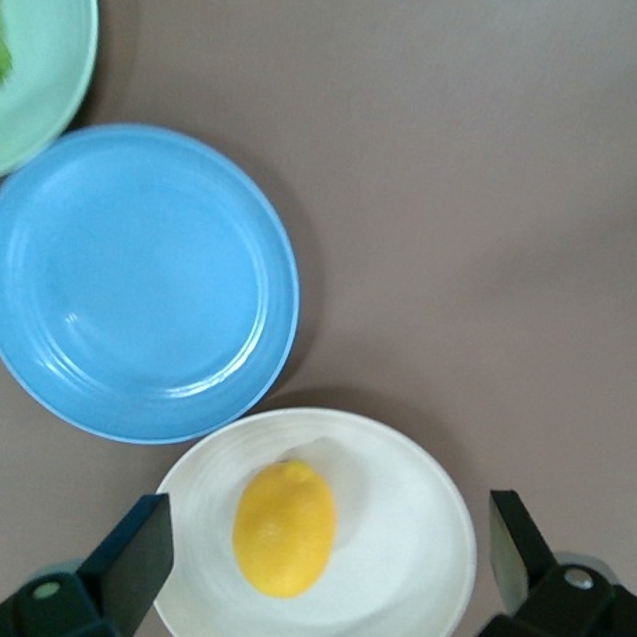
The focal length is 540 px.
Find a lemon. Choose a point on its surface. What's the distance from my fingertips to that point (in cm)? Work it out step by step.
Where the fingertips would meet: pixel (331, 501), depth ≈ 16.4 cm
Lemon: pixel (287, 530), depth ≈ 31.1 cm
Ahead = object depth − fingertip depth = 31.1 − 16.4 = 14.7 cm
Right of the fingertips ≈ -3.5 cm
Down from the fingertips ≈ 7.1 cm
Distance = √(ahead² + right² + down²) = √(14.7² + (-3.5)² + 7.1²) = 16.7 cm
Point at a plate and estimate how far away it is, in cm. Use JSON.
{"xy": [405, 555], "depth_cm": 37.0}
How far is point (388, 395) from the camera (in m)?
0.367
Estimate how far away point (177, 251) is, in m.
0.333
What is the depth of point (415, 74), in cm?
32.5
